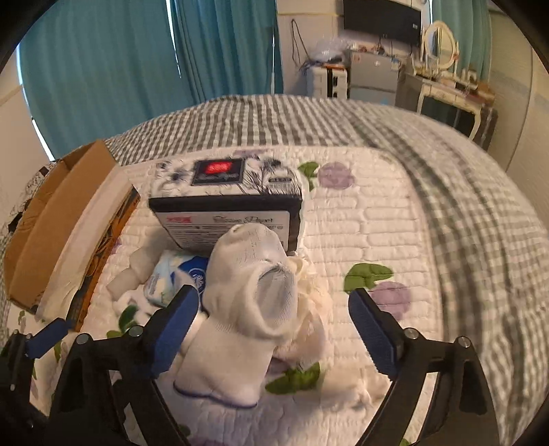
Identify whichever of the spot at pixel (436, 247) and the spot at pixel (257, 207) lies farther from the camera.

the spot at pixel (436, 247)

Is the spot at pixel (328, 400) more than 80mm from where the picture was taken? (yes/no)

yes

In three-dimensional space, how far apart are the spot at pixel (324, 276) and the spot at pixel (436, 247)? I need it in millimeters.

127mm

